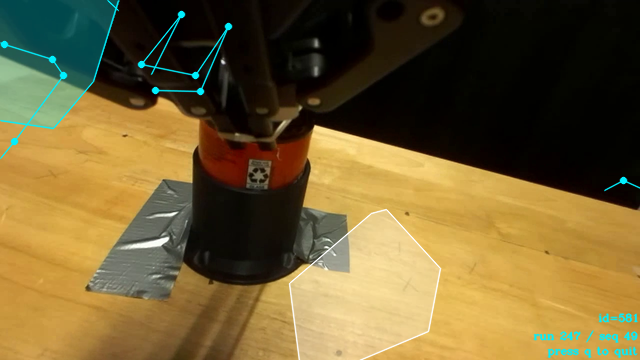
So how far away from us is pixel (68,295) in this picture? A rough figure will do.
That's 21 centimeters.

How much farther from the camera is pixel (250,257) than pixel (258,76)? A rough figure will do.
Approximately 14 centimeters.

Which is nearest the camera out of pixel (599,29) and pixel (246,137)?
Closer: pixel (246,137)

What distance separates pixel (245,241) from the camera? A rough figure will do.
Roughly 24 centimeters from the viewpoint.

